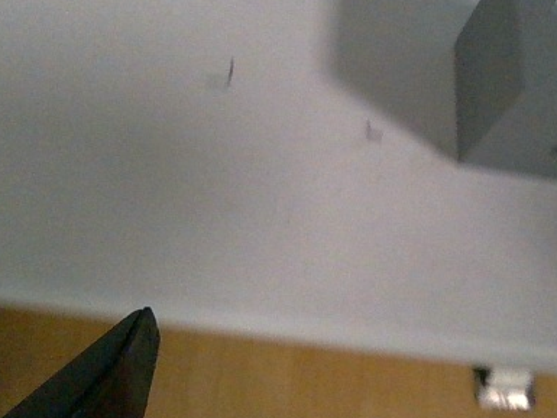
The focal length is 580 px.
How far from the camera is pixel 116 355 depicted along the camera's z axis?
8.7 centimetres

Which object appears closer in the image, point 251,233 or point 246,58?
point 251,233

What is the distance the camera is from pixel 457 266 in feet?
0.98

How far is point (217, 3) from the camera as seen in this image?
0.35m

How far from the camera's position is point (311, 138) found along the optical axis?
321mm

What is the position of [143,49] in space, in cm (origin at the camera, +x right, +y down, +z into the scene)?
(-7.5, -9.0, 33.1)

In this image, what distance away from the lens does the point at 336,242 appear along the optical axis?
29.8cm

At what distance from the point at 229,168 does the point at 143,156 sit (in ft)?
0.14

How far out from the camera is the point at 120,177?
30.0 cm

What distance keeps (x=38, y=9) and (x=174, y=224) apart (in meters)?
0.15

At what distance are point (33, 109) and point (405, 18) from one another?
22.5 centimetres

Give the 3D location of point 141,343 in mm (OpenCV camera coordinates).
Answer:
(-22, 21, 94)

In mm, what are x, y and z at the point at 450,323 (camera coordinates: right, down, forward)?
(87, 58, 286)

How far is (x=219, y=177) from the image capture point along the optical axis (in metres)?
0.31

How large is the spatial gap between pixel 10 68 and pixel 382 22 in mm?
216

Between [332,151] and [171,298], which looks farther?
[332,151]

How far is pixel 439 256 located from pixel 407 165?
0.180ft

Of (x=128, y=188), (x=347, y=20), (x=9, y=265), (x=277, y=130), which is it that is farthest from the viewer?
(x=347, y=20)

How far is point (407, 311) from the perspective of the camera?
28.6 cm

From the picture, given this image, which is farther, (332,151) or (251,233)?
(332,151)

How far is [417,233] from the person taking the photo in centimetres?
30.4

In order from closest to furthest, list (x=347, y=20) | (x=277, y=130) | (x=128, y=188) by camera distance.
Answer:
(x=128, y=188)
(x=277, y=130)
(x=347, y=20)

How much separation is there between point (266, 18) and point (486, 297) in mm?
206
